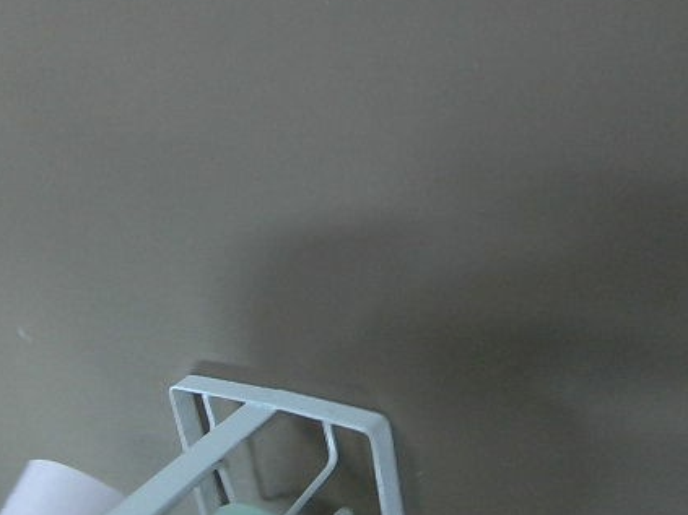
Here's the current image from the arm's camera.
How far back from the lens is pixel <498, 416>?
31.3 centimeters

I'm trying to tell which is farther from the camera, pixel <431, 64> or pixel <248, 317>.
pixel <248, 317>

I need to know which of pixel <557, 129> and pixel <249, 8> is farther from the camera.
pixel <249, 8>

